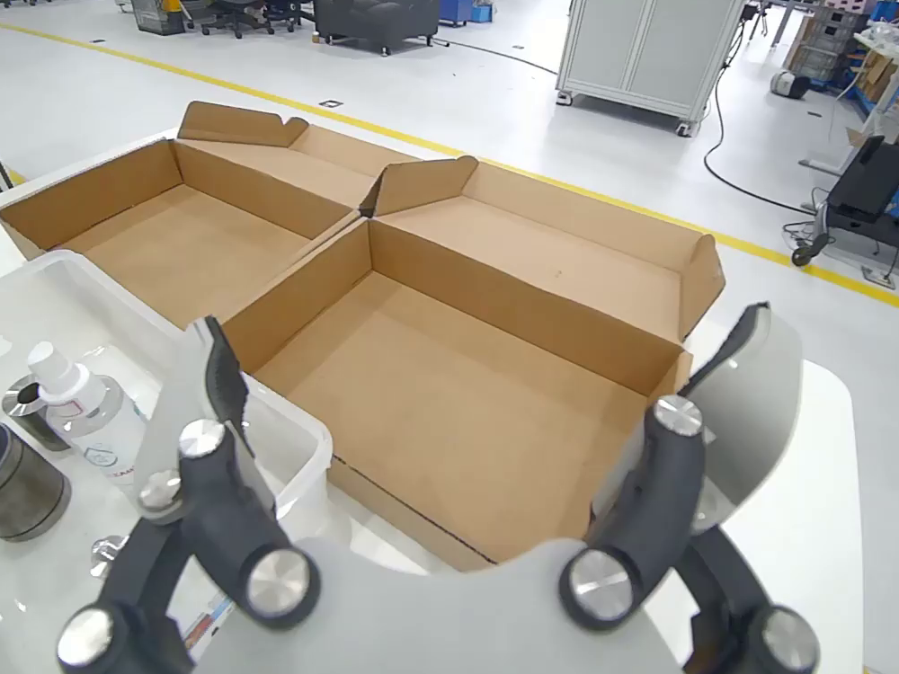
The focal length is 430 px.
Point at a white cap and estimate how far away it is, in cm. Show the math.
Position in the image: (64, 384)
Opposite edges: (27, 359), (97, 406)
Span in pixels = sqrt((97 - 27)**2 + (406 - 359)**2) = 84 px
True span ~ 4.2 cm
Distance = focal length * true span / span in pixels = 430 * 4.2 / 84 = 21.5 cm
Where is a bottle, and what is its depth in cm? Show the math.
Position in the image: (92, 413)
Opposite edges: (63, 438), (115, 381)
Span in pixels = sqrt((115 - 63)**2 + (438 - 381)**2) = 77 px
True span ~ 4.0 cm
Distance = focal length * true span / span in pixels = 430 * 4.0 / 77 = 22.3 cm
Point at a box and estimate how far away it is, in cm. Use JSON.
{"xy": [479, 344], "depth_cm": 41.3}
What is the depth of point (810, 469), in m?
0.34
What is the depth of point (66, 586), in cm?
24.7
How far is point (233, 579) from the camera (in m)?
0.06
